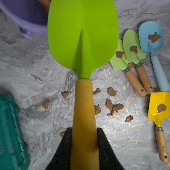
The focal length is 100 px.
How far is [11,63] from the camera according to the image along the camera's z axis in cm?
32.6

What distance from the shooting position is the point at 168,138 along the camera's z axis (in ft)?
1.008

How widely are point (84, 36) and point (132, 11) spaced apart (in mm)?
313

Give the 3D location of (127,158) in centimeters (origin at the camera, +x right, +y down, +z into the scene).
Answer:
(13.8, 22.2, 31.7)

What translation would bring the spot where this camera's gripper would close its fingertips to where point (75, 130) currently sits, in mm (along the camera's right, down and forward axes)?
(-9, -12, -19)

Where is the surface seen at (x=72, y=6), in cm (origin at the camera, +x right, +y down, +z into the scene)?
(-1.2, -7.0, 8.8)

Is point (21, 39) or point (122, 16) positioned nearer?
point (122, 16)

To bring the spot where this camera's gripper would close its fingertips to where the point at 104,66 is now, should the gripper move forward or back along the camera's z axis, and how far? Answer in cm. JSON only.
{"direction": "forward", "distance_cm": 21.2}

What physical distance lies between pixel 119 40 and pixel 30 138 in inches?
16.74

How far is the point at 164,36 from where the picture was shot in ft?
0.968

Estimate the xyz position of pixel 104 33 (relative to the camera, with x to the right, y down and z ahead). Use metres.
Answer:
(0.019, -0.047, 0.091)

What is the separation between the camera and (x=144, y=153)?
313mm

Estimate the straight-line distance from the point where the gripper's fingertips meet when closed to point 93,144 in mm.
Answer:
25

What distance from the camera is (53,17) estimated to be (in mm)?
92

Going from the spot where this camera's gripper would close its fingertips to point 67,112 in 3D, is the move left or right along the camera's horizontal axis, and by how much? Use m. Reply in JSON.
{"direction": "left", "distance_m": 0.059}

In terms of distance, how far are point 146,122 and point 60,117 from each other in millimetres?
282

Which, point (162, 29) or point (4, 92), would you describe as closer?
point (162, 29)

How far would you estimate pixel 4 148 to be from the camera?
11.15 inches

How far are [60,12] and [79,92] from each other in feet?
0.246

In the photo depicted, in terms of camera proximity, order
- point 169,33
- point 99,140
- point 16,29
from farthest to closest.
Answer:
point 16,29, point 169,33, point 99,140

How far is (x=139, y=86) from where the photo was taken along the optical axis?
0.276 meters

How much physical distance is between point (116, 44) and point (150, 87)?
251mm

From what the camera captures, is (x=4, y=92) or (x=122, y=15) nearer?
(x=122, y=15)

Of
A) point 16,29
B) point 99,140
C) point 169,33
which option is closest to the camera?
point 99,140

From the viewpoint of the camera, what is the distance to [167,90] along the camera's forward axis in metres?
0.302

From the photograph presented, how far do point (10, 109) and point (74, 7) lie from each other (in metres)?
0.333

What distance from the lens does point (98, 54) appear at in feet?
0.314
